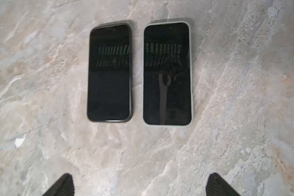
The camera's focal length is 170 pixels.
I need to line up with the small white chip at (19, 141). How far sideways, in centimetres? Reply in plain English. Centering the tool tip on the small white chip at (19, 141) calls for a sideways translation of 20.4 centimetres to the left.
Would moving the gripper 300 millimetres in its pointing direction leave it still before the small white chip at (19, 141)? no
